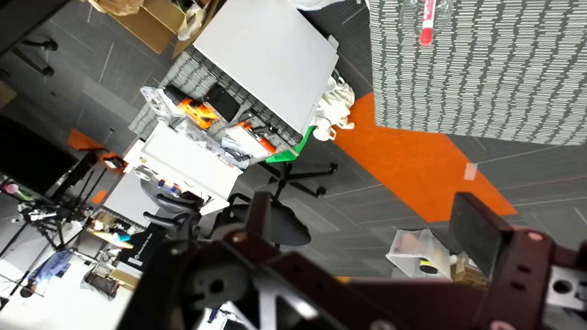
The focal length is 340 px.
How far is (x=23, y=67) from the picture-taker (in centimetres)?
261.7

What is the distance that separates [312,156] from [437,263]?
119.4 cm

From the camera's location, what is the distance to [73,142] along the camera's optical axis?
3607 millimetres

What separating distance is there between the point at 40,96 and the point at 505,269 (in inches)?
146.44

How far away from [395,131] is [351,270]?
2.477m

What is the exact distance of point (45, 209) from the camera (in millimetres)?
2852

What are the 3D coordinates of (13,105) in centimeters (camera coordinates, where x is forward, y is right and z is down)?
(335.1, -281.2, -59.9)

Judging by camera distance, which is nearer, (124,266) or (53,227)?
(53,227)

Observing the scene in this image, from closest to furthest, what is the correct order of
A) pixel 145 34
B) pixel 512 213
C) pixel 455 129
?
pixel 455 129 < pixel 145 34 < pixel 512 213

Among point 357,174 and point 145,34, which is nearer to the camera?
point 145,34

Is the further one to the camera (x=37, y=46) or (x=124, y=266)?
(x=124, y=266)

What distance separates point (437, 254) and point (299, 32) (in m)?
1.908

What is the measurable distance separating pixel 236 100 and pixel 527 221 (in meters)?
1.900

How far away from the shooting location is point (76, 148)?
3.735 m

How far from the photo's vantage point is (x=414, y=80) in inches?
30.22

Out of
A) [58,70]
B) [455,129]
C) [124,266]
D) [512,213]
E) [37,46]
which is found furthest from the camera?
[124,266]

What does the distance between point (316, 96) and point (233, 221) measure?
1.054m

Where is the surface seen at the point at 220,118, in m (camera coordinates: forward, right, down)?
(1.059, -0.239, -0.149)

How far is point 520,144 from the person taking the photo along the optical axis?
155.0 centimetres

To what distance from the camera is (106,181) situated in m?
4.270

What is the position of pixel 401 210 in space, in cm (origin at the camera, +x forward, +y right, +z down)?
(233.9, 72.9, 31.1)

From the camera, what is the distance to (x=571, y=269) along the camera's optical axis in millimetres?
111

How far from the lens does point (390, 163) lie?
1950mm
